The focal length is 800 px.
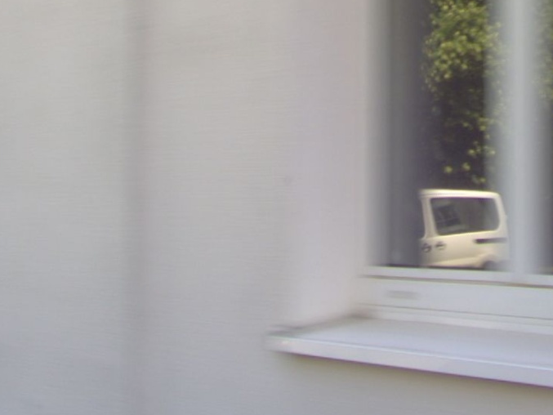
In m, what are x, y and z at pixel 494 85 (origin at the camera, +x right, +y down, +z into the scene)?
(2.11, -1.12, 7.47)

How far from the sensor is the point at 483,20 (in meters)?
7.20

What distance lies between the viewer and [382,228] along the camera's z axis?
105 inches

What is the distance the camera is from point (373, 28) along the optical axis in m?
2.70

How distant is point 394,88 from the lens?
8.99ft

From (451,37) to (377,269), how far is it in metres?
4.62

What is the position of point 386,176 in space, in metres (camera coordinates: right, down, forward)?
(0.37, -0.10, 2.64)

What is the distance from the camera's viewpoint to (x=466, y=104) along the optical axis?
7021 mm

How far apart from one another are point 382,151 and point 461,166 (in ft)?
14.7

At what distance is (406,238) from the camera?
2983 millimetres

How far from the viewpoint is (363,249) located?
8.84 feet

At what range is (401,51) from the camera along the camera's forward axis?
2953mm

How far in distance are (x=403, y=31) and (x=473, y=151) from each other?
4.43 meters

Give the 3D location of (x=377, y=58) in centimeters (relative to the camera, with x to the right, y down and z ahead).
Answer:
(35, -49, 268)

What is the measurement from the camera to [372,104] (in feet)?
8.74
